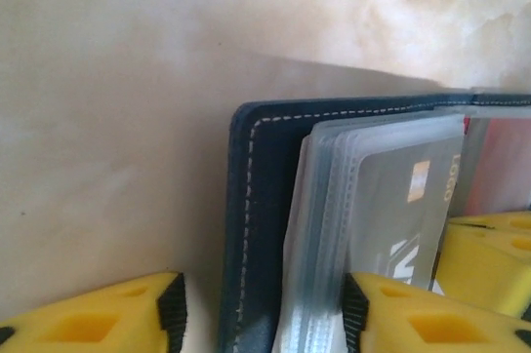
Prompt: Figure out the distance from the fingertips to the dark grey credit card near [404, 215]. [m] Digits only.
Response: 0.042

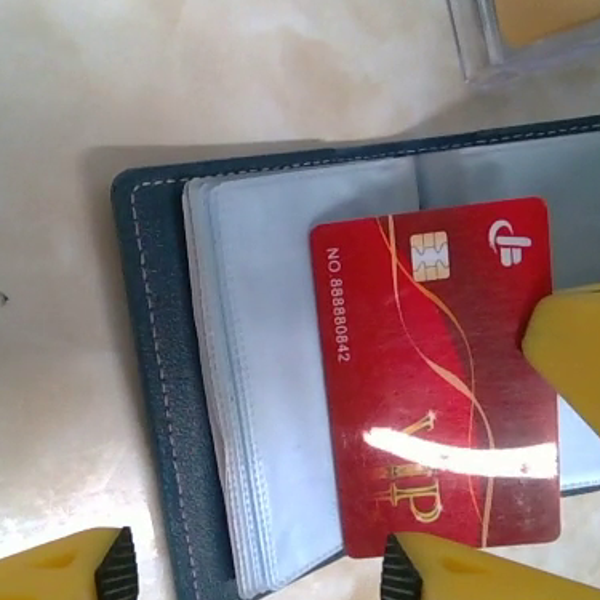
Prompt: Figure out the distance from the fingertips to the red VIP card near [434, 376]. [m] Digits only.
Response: 0.073

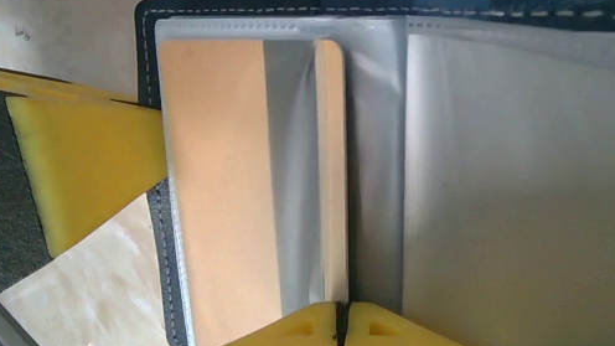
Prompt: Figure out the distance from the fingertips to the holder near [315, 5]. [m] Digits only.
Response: 0.063

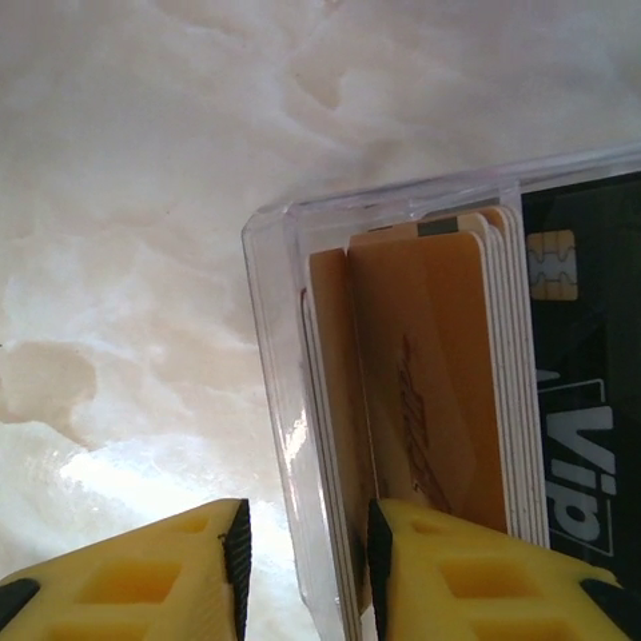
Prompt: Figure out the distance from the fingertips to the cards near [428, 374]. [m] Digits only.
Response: 0.034

